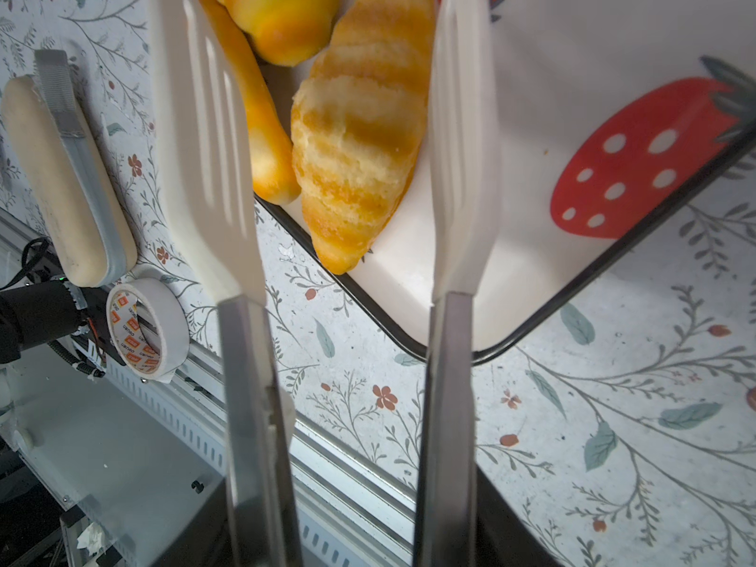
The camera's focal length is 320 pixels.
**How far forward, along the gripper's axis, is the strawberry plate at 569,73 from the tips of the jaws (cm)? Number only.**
9.6

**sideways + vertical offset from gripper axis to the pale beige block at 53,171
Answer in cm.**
left 25.7, up 4.0

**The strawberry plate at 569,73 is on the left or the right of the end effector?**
right

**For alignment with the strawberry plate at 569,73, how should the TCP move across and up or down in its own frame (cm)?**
right 9.4, up 9.9

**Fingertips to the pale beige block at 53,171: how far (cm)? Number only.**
34.1

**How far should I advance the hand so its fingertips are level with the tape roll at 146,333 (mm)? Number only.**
220

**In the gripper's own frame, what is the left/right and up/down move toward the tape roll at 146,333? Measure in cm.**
left 22.5, down 12.0

